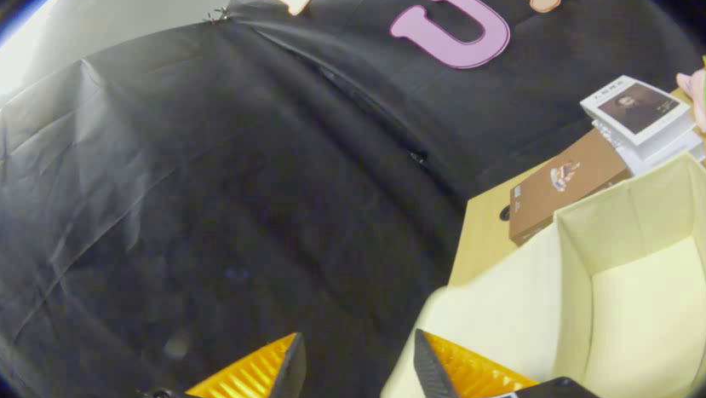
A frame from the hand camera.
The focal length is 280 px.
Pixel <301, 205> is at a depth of 64.0 cm.
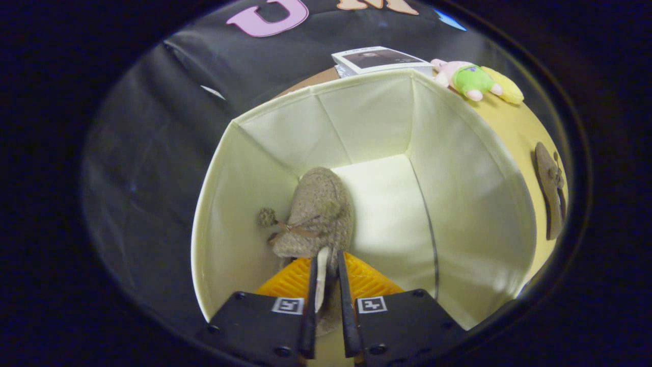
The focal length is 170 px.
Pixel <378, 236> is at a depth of 19.5 cm.
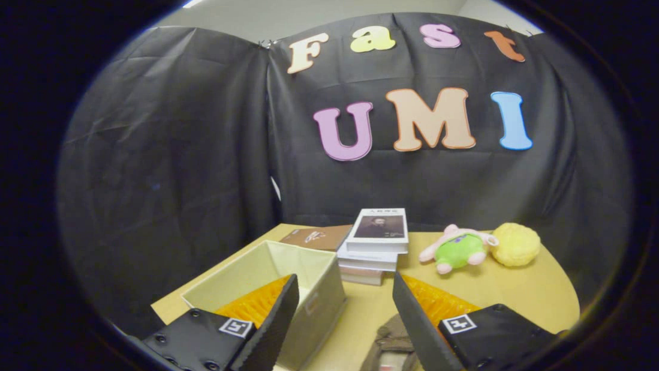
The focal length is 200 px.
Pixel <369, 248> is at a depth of 47.8 cm.
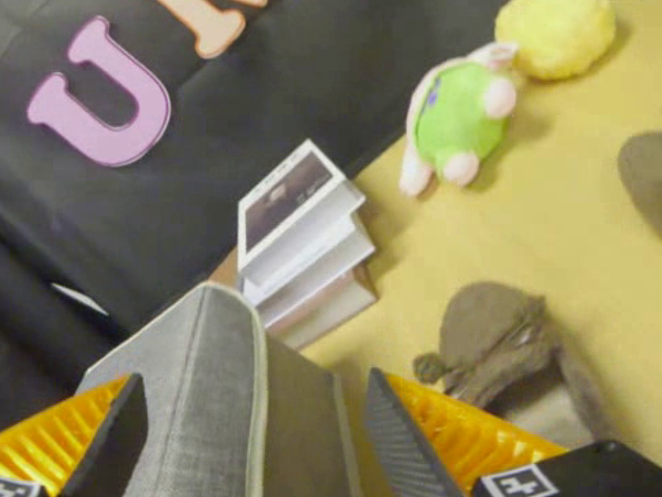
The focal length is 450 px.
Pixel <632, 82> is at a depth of 40.6 cm.
